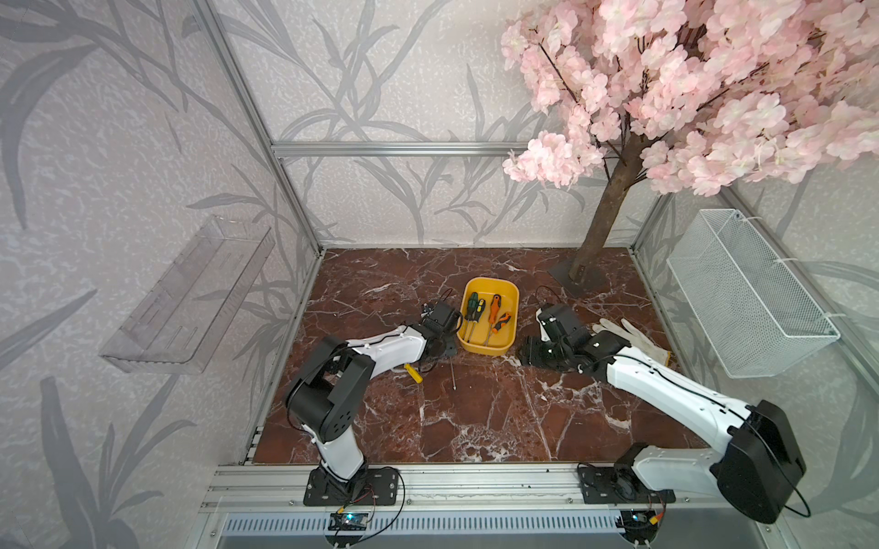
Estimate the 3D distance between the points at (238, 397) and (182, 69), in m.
0.745
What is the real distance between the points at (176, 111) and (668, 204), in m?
1.306
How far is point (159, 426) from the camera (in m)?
0.633
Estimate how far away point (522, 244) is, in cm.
127.3
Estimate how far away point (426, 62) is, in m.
0.815
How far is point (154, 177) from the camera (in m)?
0.626
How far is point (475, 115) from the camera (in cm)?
91.3
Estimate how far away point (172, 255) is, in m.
0.664
